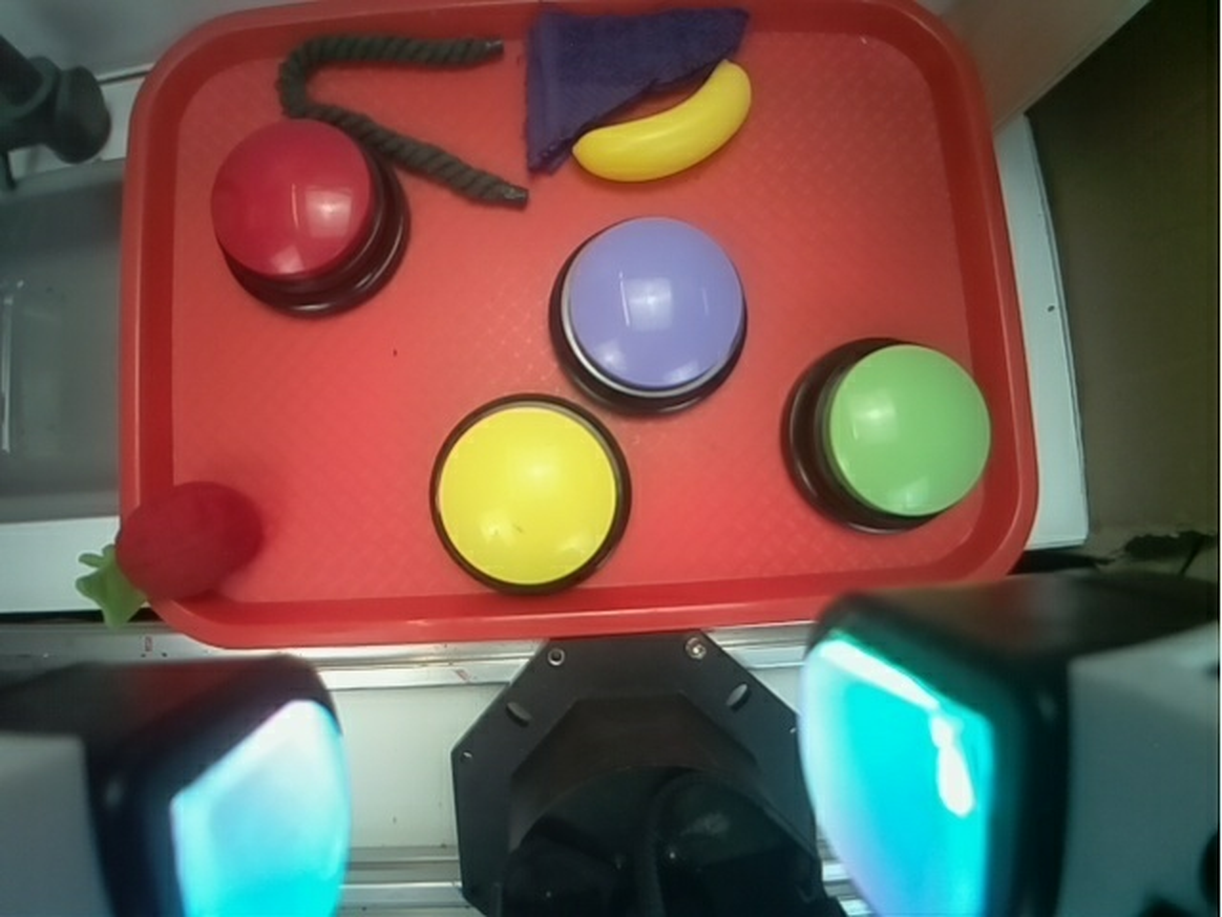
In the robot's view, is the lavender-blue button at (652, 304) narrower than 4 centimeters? no
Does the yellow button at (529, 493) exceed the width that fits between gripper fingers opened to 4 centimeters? yes
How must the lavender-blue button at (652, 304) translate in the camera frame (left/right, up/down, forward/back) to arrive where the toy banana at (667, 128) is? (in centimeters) 1.0 right, then 8.6 up, then 1.7 forward
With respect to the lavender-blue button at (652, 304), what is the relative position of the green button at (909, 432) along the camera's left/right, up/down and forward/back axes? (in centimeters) 10.7 right, then 5.4 down, then 0.8 back
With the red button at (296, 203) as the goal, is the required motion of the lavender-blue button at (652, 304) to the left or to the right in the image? left
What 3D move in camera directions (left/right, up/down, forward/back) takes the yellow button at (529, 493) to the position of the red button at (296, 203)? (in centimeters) 10.4 left, then 12.8 up, then 0.8 forward
